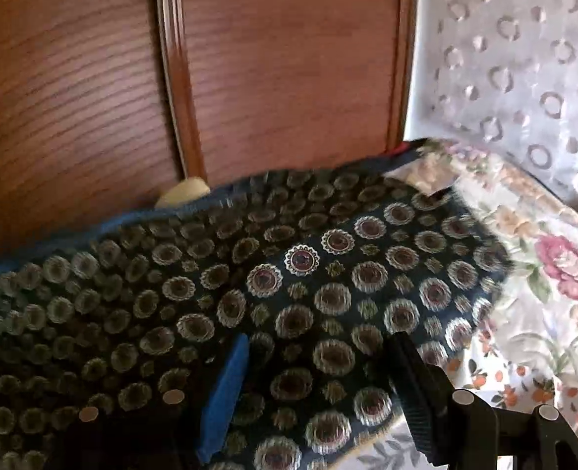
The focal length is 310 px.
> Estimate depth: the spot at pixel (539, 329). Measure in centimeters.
The estimated depth of the spot at pixel (539, 329) from the camera is 41.6cm.
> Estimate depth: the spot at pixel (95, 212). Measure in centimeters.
The distance from the camera to the spot at pixel (95, 212) is 56.9cm.
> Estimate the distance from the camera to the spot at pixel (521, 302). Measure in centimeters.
The distance between the camera and the spot at pixel (521, 302) comes out to 47.0cm.
